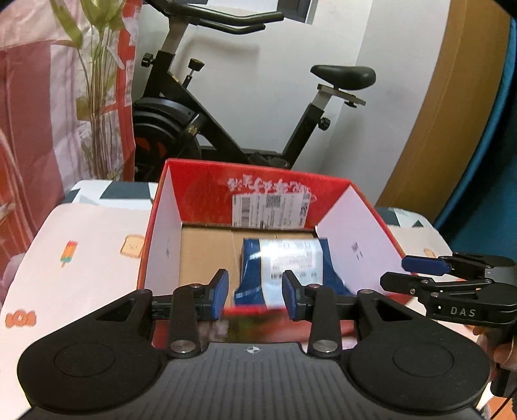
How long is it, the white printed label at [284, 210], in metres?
0.127

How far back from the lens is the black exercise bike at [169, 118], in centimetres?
76.0

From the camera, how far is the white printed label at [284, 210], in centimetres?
39.5

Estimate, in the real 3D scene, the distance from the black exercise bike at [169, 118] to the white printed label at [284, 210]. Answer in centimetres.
60.4

